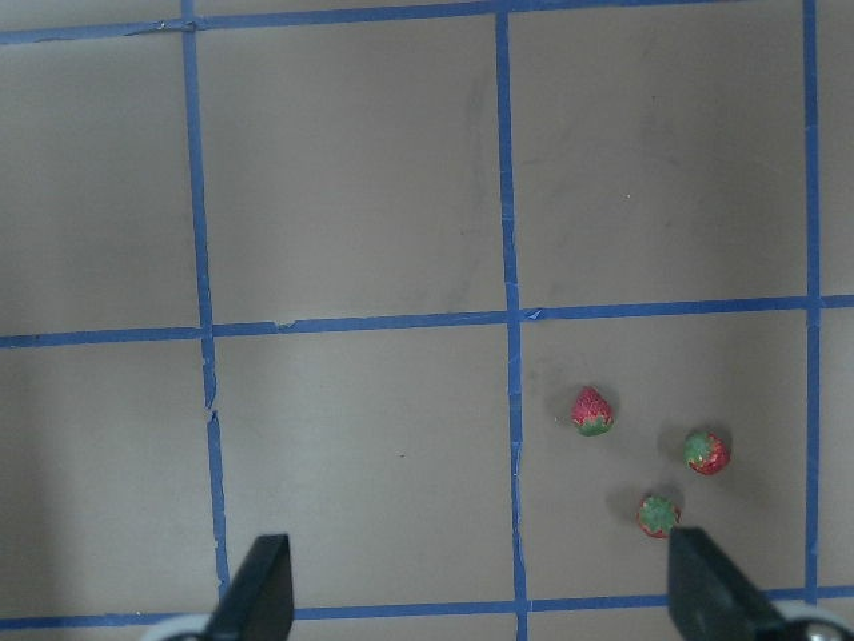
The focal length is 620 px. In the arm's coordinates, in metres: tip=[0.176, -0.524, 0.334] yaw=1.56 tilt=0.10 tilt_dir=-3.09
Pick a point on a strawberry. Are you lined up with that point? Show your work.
Strawberry: pixel (591, 413)
Where the gripper would land: (451, 392)
Error right in the image ≈ 0.105 m
Error up in the image ≈ -0.016 m
Image right, in the arm's axes = (cos(yaw), sin(yaw)) = (cos(1.56), sin(1.56)) = (0.011, 1.000)
Image up, in the arm's axes = (-sin(yaw), cos(yaw)) = (-1.000, 0.011)
Move = error right × image right + error up × image up = 0.105 × (0.011, 1.000) + (-0.016) × (-1.000, 0.011) = (0.017, 0.105) m
New position = tip + move = (0.176, -0.524) + (0.017, 0.105) = (0.193, -0.419) m
Distance to move = √(0.017² + 0.105²) = 0.106 m
Lined up (within 0.02 m)? 0.106 ≥ 0.02, so no
